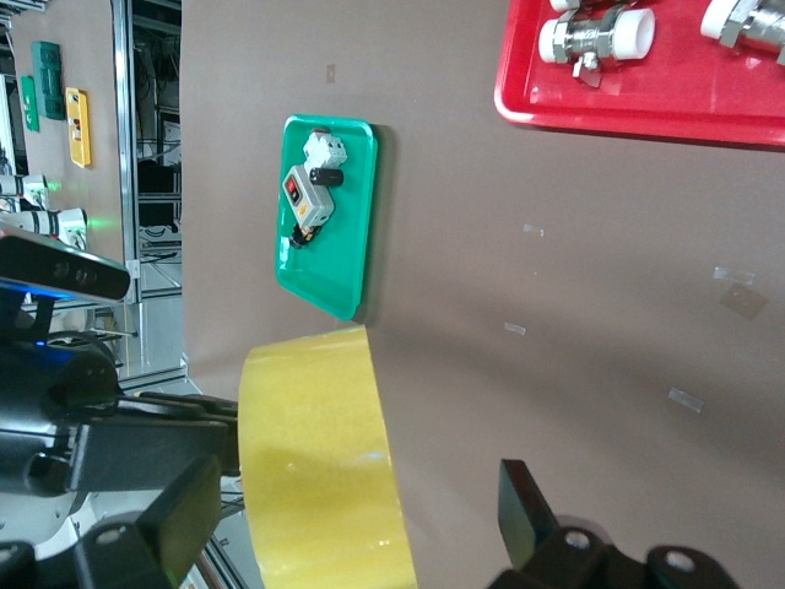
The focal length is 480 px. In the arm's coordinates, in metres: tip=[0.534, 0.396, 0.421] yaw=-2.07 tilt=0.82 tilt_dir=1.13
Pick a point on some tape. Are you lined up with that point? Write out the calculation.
Tape: pixel (677, 395)
Going straight down, the gripper lands at: (364, 469)
Error right in the picture ≈ -0.016 m (measured in the arm's xy plane; from this camera angle, the point appears right of the landing spot)
Error up in the picture ≈ -0.095 m (measured in the arm's xy plane; from this camera angle, the point appears above the landing spot)
Picture right, in the arm's axes = (cos(yaw), sin(yaw)) = (cos(-2.07), sin(-2.07)) = (-0.479, -0.878)
Picture up, in the arm's axes = (-sin(yaw), cos(yaw)) = (0.878, -0.479)
Move = error right × picture right + error up × picture up = -0.016 × (-0.479, -0.878) + (-0.095) × (0.878, -0.479) = (-0.076, 0.060) m
New position = tip + move = (0.534, 0.396) + (-0.076, 0.060) = (0.458, 0.456) m
Length of the move = √((-0.076)² + 0.060²) = 0.097 m
Lined up (within 0.02 m)? 0.097 ≥ 0.02, so no
